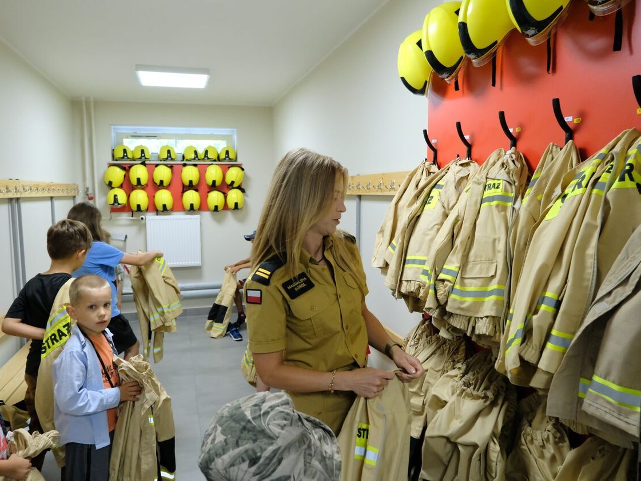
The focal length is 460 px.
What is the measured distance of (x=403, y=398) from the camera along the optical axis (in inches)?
53.4

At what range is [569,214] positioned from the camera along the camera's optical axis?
4.40 feet

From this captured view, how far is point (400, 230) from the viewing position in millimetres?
2246

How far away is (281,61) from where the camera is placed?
14.2ft

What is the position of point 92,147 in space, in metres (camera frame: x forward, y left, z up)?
(5.89, 2.95, 1.20)

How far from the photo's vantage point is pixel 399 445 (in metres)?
1.29

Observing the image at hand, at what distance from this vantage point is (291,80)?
16.7ft

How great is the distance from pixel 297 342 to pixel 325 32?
2.93 meters

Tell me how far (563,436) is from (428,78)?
1.67 metres

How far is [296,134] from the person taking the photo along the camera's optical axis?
211 inches

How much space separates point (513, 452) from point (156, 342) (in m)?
2.37

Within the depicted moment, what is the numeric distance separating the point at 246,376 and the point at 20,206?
250 cm

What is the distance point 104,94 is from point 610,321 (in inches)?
237

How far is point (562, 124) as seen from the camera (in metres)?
1.63

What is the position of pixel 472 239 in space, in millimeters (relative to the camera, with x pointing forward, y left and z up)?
(1792, -589, 2)

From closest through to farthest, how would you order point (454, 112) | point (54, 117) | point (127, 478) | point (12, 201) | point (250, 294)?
1. point (250, 294)
2. point (127, 478)
3. point (454, 112)
4. point (12, 201)
5. point (54, 117)

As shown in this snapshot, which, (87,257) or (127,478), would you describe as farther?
(87,257)

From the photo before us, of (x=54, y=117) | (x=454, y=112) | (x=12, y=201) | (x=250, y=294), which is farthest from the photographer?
(x=54, y=117)

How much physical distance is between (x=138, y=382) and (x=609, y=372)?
1.57 metres

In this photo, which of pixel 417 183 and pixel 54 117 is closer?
pixel 417 183

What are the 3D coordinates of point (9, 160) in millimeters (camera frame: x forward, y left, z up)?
(3650, 2502, 644)

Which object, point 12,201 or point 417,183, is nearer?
point 417,183

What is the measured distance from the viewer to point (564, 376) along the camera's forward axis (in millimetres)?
1209
